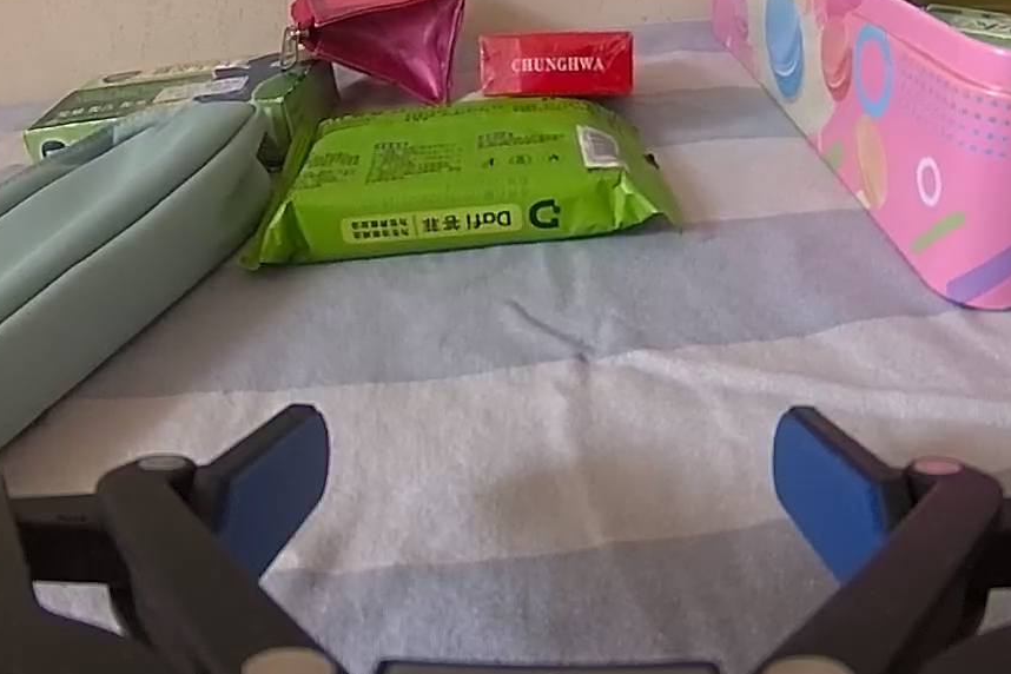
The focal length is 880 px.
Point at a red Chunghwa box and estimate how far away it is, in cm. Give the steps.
Location: (557, 65)
Opposite edges: (478, 65), (634, 65)
Span in pixels = 634 - 478 = 156 px
Physical span ≈ 5.8 cm
Depth = focal length × physical span / span in pixels = 880 × 5.8 / 156 = 32.7 cm
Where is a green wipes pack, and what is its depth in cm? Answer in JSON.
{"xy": [451, 189], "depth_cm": 26.1}
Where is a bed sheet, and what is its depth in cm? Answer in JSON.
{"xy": [569, 354], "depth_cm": 22.1}
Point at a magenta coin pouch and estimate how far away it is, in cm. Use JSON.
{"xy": [381, 30], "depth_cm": 38.2}
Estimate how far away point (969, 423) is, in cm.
18.2
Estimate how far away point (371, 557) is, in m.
0.165
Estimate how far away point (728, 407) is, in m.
0.197
